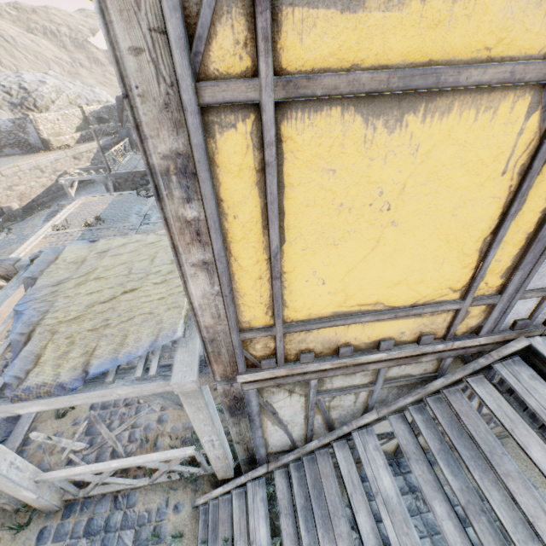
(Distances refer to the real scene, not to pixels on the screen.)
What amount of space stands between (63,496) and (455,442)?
5.83 metres

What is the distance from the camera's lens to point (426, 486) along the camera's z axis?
2734 mm

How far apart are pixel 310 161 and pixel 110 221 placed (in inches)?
559

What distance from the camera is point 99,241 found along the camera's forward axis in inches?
196

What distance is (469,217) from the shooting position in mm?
2027

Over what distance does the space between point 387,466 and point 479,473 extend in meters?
0.88

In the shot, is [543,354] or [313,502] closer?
[543,354]

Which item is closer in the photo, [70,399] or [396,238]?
[396,238]

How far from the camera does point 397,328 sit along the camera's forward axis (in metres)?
2.68

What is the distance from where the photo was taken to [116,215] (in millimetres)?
13711

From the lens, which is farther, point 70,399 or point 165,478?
point 165,478

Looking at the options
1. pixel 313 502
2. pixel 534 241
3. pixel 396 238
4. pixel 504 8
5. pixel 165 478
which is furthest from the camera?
pixel 165 478

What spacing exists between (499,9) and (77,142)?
3811cm

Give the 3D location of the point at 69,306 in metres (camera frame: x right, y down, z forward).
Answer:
(-2.65, 0.44, 3.56)

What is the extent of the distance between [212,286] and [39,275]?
3.78 m

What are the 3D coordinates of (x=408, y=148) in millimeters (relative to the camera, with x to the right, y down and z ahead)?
(822, -755, 1660)

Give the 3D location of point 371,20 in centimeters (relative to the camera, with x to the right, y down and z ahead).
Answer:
(46, -118, 128)

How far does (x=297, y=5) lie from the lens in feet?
3.98

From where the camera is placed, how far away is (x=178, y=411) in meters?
5.55

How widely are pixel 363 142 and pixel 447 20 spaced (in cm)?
62

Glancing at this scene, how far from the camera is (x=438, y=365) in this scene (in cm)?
315

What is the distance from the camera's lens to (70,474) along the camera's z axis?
3961mm

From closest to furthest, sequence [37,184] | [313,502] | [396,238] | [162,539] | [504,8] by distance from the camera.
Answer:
1. [504,8]
2. [396,238]
3. [313,502]
4. [162,539]
5. [37,184]
